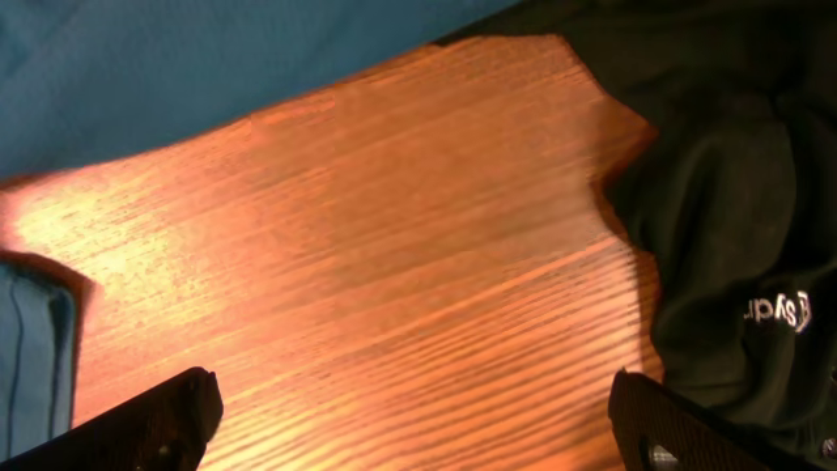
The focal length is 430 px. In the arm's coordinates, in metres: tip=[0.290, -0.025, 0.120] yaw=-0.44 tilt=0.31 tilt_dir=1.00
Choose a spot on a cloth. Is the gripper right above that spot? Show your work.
Cloth: at (35, 301)
Spot straight below the gripper: (404, 270)
Gap right in the image ≈ -0.189 m
Gap up in the image ≈ -0.016 m
Image right, in the arm's axes = (cos(yaw), sin(yaw)) = (cos(-0.44), sin(-0.44)) = (0.905, -0.426)
Image up, in the arm's axes = (-sin(yaw), cos(yaw)) = (0.426, 0.905)
Move = gap right · image right + gap up · image up = -0.189 · (0.905, -0.426) + (-0.016) · (0.426, 0.905) = (-0.178, 0.066) m
New position = tip + move = (0.290, -0.025) + (-0.178, 0.066) = (0.112, 0.041) m
Distance to move = √((-0.178)² + 0.066²) = 0.190 m
Lined up (within 0.02 m)? 0.190 ≥ 0.02, so no
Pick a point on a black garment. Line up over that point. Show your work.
Black garment: at (719, 66)
Spot straight below the gripper: (404, 270)
Gap right in the image ≈ 0.155 m
Gap up in the image ≈ 0.105 m
Image right, in the arm's axes = (cos(yaw), sin(yaw)) = (cos(-0.44), sin(-0.44)) = (0.905, -0.426)
Image up, in the arm's axes = (-sin(yaw), cos(yaw)) = (0.426, 0.905)
Move = gap right · image right + gap up · image up = 0.155 · (0.905, -0.426) + 0.105 · (0.426, 0.905) = (0.185, 0.029) m
New position = tip + move = (0.290, -0.025) + (0.185, 0.029) = (0.475, 0.004) m
Distance to move = √(0.185² + 0.029²) = 0.187 m
Lined up before the move (within 0.02 m)? 0.187 ≥ 0.02, so no
